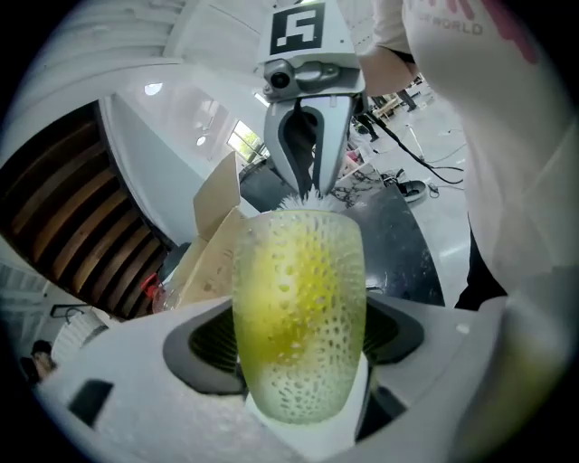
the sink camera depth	Not visible
